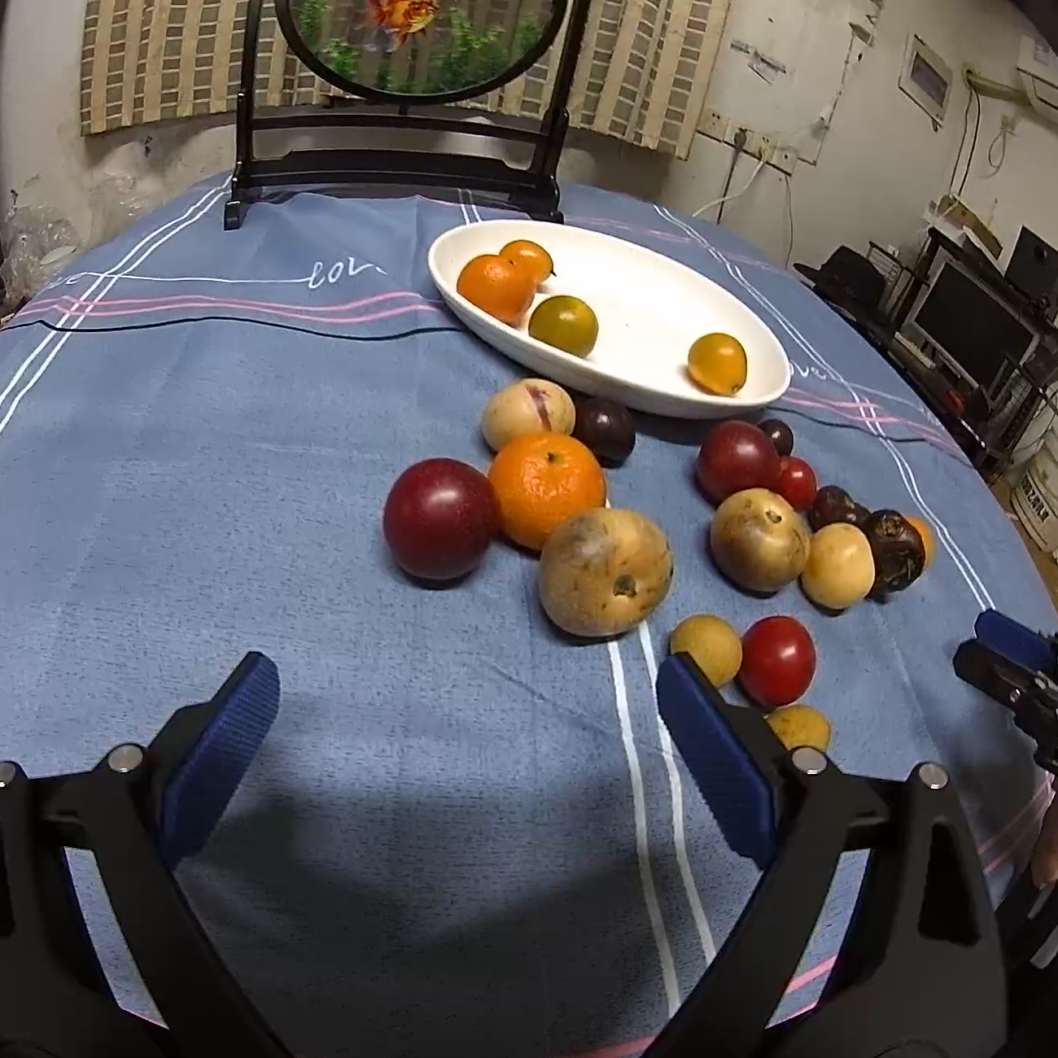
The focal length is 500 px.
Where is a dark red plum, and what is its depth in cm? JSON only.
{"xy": [439, 518], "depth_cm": 15.0}
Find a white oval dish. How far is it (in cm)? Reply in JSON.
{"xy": [636, 307], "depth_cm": 34.7}
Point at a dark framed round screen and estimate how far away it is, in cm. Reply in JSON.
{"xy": [401, 163], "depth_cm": 44.8}
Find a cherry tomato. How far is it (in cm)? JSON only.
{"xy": [777, 660], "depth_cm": 13.9}
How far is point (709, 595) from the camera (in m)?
0.183
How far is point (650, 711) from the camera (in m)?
0.148
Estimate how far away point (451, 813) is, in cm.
12.0
